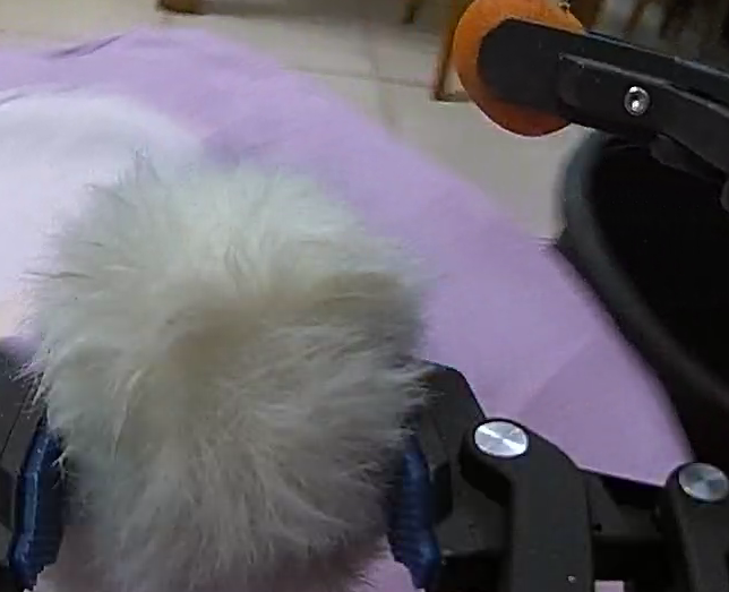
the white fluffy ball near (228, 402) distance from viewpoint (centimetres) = 8.3
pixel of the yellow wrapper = not in the image
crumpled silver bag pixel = can't see any crumpled silver bag
